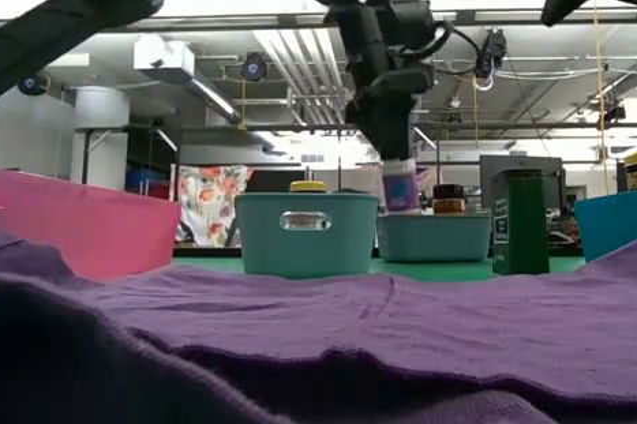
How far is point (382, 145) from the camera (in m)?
0.624
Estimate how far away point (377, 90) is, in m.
0.524
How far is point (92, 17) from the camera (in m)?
0.447
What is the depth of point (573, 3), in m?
0.493
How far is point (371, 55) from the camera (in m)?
0.573
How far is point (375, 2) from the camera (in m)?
0.600
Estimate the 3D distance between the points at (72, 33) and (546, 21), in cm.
50.1
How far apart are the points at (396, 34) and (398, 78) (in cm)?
13.0
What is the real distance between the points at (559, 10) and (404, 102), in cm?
20.2
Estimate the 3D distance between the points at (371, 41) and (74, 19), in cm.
32.2
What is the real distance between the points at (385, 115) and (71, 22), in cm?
34.1
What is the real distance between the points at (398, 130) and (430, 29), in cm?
16.2
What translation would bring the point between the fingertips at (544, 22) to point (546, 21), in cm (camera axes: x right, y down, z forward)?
-0.1, 0.1, -0.7
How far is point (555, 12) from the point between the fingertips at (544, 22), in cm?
1.6
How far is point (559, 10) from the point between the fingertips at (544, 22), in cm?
2.1
